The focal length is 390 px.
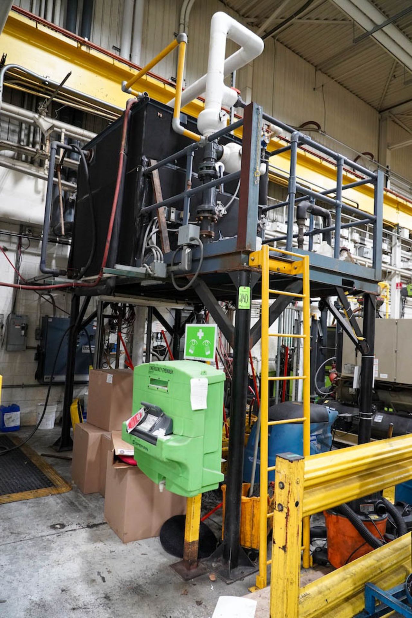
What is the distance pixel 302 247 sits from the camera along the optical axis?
4176 millimetres

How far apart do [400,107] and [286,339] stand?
799cm

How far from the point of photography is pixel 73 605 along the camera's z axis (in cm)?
237

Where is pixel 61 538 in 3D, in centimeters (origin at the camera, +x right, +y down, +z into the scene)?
(-115, 183, 312)

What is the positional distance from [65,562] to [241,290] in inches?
91.5

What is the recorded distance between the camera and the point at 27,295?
6.20m

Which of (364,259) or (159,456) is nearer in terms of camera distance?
(159,456)

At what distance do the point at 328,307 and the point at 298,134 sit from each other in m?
1.62

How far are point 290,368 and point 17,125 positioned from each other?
705 cm

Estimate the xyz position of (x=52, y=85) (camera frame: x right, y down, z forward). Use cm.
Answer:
(-195, -284, 500)

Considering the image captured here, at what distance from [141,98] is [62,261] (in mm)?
3359

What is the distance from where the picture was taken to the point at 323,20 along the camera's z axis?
8391 mm

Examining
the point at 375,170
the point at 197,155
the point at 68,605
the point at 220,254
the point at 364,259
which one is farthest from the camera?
the point at 375,170

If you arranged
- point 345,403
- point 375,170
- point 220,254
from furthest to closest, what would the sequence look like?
point 375,170 > point 345,403 > point 220,254

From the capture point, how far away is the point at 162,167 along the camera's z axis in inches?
158

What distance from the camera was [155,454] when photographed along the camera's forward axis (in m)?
2.47

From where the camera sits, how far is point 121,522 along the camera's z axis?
311 centimetres

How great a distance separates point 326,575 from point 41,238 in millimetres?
5922

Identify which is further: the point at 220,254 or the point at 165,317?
the point at 165,317

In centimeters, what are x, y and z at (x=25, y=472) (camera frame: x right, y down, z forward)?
(-201, 183, 439)

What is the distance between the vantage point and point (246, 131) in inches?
116

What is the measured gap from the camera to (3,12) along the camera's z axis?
2.32 m

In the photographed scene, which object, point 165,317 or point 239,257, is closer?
point 239,257
